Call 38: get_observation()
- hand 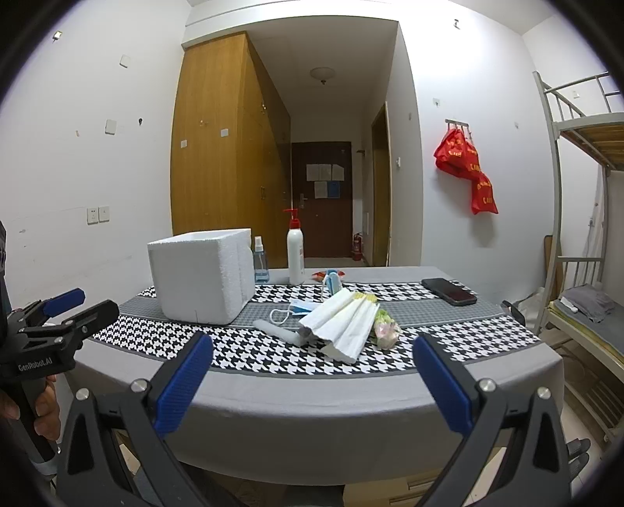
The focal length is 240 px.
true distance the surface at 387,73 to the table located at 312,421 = 2.7 metres
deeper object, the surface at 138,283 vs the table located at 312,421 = the surface at 138,283
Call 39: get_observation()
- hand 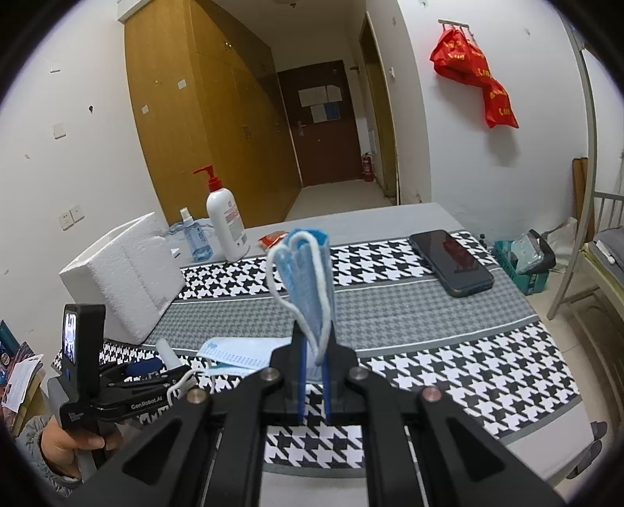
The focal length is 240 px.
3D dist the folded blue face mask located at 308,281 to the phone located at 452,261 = 0.3 metres
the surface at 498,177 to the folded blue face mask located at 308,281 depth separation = 1.0 metres
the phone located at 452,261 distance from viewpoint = 0.3 metres
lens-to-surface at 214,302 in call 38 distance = 0.4 metres
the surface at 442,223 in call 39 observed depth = 0.4 metres
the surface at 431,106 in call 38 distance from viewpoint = 1.2 metres
